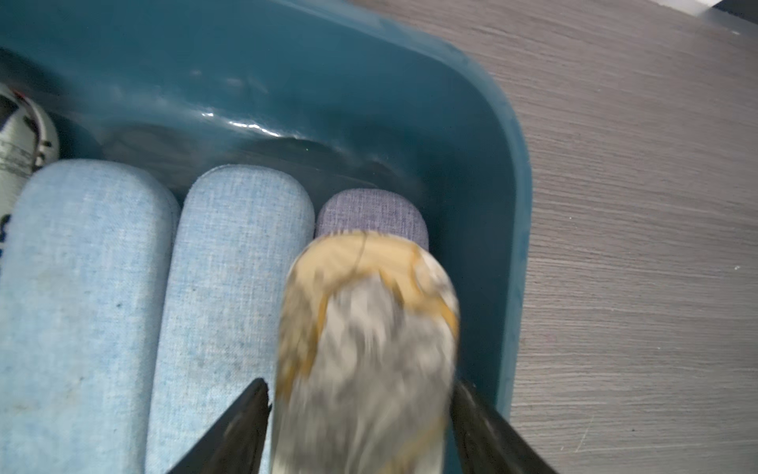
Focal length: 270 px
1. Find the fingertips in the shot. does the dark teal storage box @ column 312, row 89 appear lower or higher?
In the shot, the dark teal storage box @ column 312, row 89 appears higher than the fingertips.
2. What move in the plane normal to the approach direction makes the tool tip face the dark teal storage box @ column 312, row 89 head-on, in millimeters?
Move the gripper 24 millimeters left and 90 millimeters up.
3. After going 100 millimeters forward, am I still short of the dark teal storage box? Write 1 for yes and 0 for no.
0
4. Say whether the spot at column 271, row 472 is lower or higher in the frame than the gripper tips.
In the frame, the spot at column 271, row 472 appears lower than the gripper tips.
